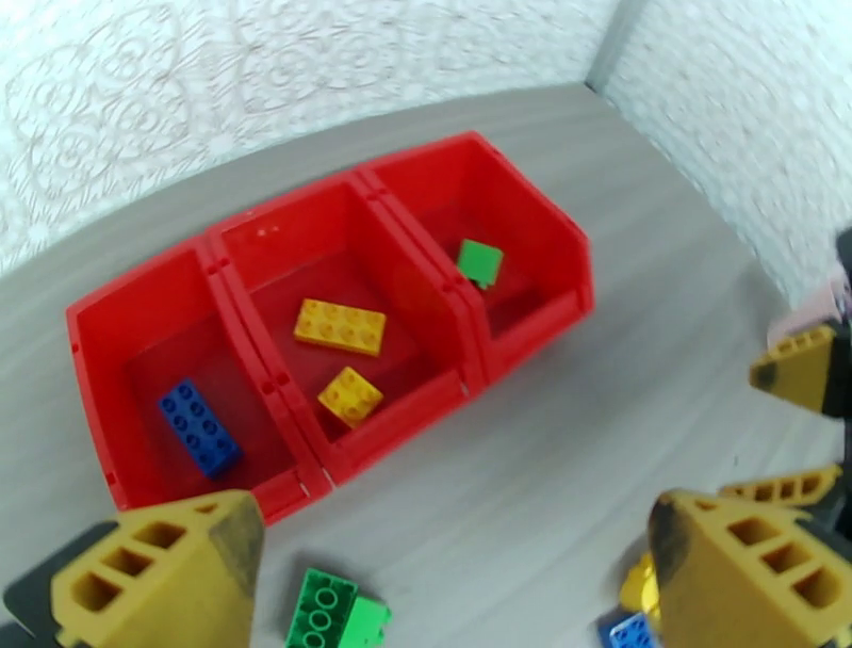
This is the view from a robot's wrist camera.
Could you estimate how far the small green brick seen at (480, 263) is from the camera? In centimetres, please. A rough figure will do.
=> Around 36 cm.
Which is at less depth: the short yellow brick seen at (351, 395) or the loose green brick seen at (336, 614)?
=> The loose green brick is closer to the camera.
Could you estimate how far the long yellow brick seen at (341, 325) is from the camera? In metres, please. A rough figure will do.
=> Approximately 0.32 m.
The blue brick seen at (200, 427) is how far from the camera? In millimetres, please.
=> The depth is 253 mm.
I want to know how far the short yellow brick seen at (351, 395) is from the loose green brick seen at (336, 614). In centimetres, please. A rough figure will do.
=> 15 cm
